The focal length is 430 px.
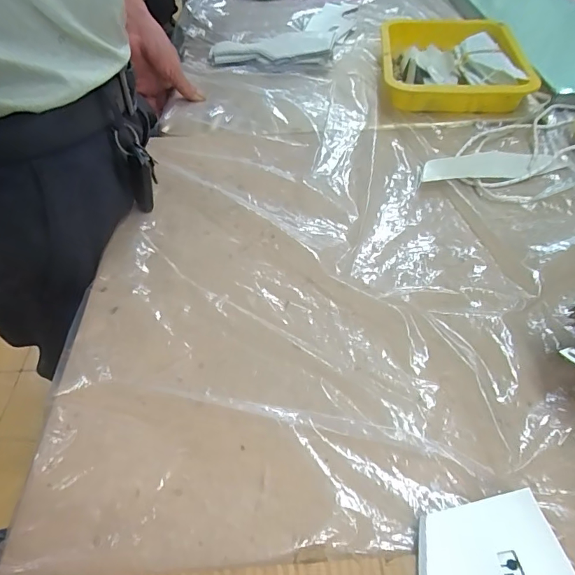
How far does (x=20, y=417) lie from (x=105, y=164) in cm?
92.9

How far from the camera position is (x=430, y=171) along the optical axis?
485 millimetres

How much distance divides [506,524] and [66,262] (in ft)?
1.307

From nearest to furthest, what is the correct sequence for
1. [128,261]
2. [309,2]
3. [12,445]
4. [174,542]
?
[174,542]
[128,261]
[309,2]
[12,445]

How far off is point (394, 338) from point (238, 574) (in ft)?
0.654

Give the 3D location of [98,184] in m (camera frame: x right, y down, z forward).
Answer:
(-0.181, -0.099, 0.416)

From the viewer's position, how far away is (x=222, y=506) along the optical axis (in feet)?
0.912

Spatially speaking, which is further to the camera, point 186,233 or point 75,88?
point 186,233

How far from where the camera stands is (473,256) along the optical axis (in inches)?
16.26

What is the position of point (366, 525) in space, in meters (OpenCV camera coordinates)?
(0.048, 0.145, 0.264)

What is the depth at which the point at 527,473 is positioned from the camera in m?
0.282

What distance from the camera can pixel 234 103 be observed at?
609 millimetres

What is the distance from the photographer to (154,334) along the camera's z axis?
368 mm

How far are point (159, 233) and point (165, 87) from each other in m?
0.293

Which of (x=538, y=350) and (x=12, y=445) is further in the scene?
(x=12, y=445)

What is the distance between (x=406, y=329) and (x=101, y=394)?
9.63 inches

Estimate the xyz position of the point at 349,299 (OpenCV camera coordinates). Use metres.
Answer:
(0.055, 0.011, 0.384)

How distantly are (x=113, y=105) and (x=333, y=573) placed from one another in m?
0.411

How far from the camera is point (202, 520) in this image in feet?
0.897

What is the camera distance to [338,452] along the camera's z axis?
0.292 meters

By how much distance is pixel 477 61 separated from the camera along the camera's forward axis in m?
0.611

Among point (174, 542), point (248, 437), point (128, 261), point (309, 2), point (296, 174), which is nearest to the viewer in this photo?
point (174, 542)

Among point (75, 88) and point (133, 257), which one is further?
point (133, 257)
